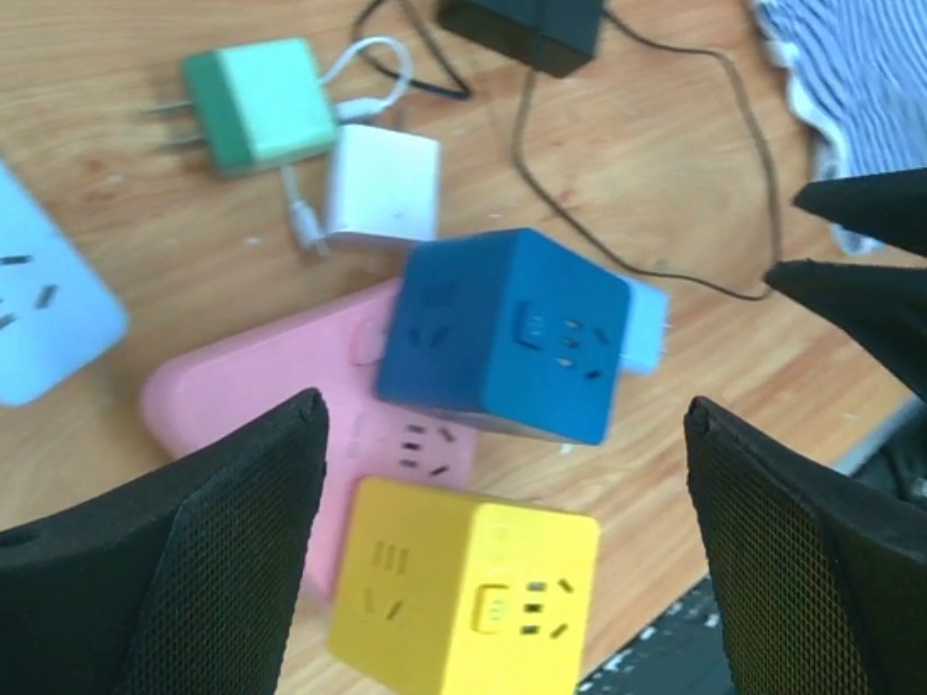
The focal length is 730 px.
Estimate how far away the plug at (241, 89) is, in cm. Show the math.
Real size ≈ 4.3 cm
Endpoints: (230, 47), (263, 168)
Apparent size = sqrt((263 - 230)^2 + (168 - 47)^2) = 125 px
Depth = focal length * real size / apparent size = 730 * 4.3 / 125 = 25.1 cm
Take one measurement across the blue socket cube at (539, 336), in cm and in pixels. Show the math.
Real size ≈ 7.8 cm
Endpoints: (397, 302), (619, 356)
Apparent size = sqrt((619 - 397)^2 + (356 - 302)^2) = 228 px
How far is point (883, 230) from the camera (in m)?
0.222
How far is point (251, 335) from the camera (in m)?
0.236
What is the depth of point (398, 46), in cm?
31.3
